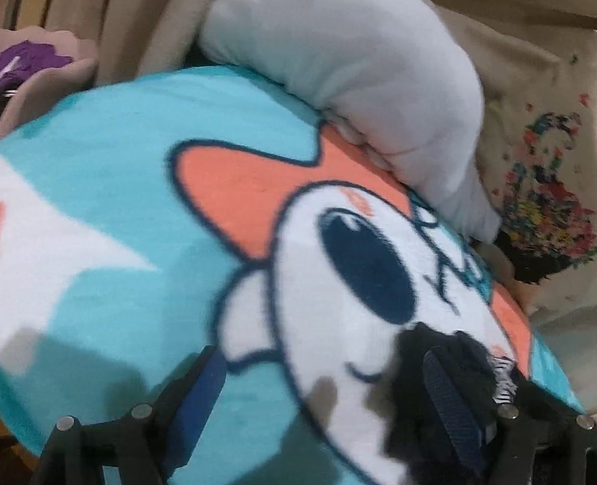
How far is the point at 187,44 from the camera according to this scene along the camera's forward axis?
296mm

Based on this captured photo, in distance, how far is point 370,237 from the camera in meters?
0.25

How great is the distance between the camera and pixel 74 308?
4.10 inches

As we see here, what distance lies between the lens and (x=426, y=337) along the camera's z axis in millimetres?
186

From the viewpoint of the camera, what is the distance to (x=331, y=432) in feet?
0.43

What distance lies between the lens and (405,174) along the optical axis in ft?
1.05

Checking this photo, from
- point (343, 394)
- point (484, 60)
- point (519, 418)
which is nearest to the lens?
point (519, 418)

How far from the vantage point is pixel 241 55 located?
28.8 centimetres

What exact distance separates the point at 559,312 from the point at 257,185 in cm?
53.3

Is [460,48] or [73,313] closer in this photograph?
[73,313]

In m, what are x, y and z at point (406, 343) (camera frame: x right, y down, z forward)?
(0.076, 0.071, 0.193)

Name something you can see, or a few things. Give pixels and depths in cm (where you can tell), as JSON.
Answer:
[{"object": "white plush pillow", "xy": [352, 56], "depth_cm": 24.0}, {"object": "cream printed pillow", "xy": [564, 176], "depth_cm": 21.8}, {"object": "pants", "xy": [414, 402], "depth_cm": 15.5}, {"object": "blanket", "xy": [135, 215], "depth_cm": 14.5}, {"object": "pink scalloped basket", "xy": [24, 70]}]

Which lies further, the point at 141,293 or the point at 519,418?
the point at 141,293

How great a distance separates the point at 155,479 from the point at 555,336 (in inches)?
25.08

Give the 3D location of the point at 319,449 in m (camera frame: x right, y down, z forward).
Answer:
(0.009, 0.104, 0.122)

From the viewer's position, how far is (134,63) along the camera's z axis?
31.6 centimetres

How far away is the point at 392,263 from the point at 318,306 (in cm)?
9.9

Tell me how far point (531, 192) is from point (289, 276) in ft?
0.96
